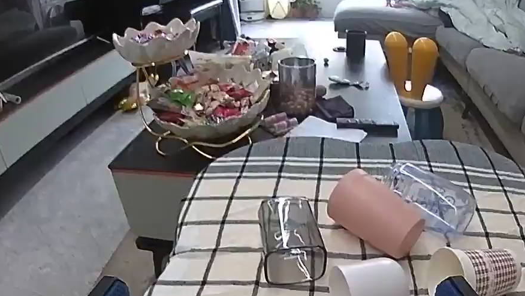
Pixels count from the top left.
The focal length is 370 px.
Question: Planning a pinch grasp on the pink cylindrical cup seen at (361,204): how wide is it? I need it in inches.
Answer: 2.7

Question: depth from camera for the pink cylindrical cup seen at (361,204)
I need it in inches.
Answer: 16.7

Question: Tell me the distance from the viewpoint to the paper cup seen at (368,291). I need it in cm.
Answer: 31.4

